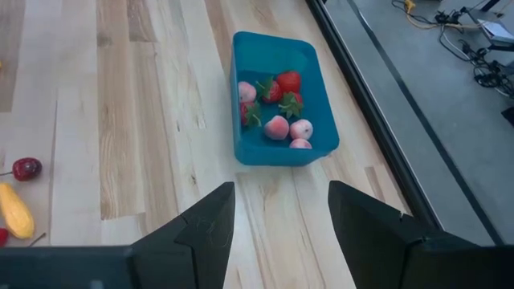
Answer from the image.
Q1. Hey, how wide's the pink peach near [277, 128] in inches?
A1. 1.3 inches

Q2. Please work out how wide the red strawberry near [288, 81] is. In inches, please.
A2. 1.4 inches

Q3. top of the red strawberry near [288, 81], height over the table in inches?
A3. 1.4 inches

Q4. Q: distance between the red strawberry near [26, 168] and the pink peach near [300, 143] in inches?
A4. 12.1 inches

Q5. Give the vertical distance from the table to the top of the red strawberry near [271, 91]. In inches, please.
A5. 1.1 inches

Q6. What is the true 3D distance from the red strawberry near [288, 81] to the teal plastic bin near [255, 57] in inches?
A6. 2.5 inches

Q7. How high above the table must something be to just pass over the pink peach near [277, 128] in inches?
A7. 1.2 inches

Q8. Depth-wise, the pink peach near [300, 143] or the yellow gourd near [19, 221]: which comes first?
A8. the yellow gourd

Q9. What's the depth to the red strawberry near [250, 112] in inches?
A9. 14.1 inches

